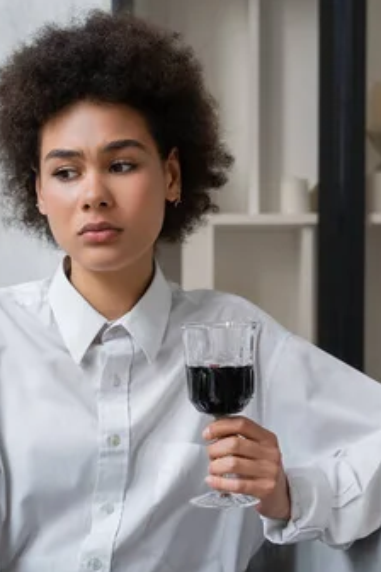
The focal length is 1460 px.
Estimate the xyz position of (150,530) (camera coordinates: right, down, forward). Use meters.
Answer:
(-0.05, 0.31, 1.82)

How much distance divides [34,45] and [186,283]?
4.06ft

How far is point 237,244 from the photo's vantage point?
3179 mm

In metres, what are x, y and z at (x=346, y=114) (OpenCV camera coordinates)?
(0.32, -0.35, 3.06)

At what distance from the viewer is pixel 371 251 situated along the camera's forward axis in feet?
10.2

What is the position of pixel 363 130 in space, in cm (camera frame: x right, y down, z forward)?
(36, -32, 307)

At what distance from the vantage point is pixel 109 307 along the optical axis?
6.26 feet

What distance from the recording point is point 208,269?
315 cm

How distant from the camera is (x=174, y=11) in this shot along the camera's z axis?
3183mm

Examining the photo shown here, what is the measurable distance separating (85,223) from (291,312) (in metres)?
1.41

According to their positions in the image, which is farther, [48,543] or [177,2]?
[177,2]

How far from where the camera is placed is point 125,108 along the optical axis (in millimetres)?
1885

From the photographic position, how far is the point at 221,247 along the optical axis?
125 inches

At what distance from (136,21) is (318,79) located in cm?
112

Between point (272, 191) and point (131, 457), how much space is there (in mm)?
1409

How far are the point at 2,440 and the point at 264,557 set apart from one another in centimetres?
53

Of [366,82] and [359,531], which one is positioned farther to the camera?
[366,82]

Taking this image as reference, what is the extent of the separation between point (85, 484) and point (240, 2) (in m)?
1.64

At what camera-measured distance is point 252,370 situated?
1642 mm

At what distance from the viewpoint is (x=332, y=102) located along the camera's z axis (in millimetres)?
3069

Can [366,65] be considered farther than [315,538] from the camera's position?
Yes
